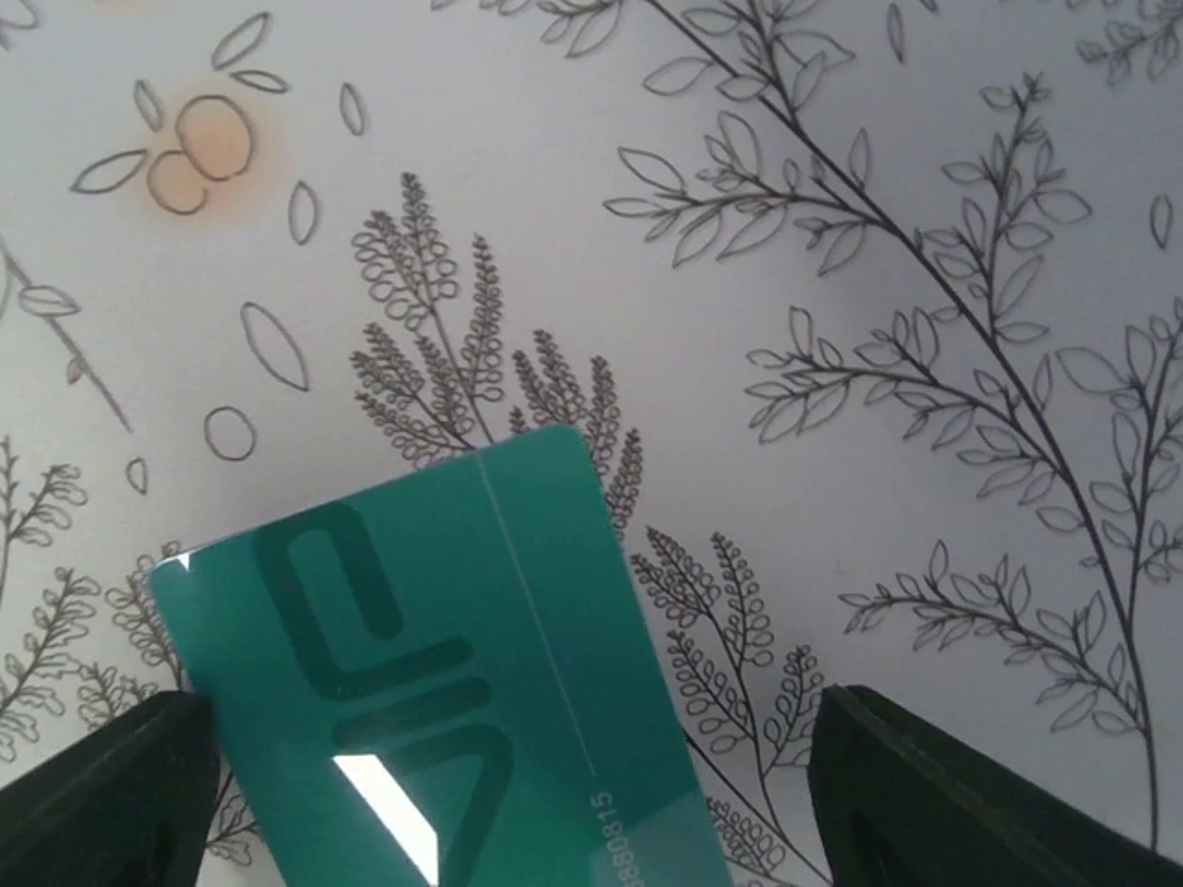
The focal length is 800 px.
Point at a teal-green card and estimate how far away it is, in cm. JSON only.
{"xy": [411, 632], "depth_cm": 9.4}
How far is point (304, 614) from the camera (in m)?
0.094
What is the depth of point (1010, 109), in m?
0.086
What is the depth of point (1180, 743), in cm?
10.1
